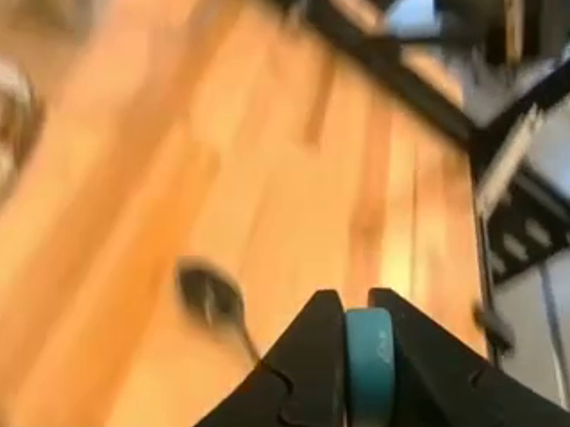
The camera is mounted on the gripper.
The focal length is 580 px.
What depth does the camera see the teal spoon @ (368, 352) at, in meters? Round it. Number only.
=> 0.09
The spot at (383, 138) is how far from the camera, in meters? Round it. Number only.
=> 0.67
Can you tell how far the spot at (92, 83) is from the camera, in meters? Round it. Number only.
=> 0.44
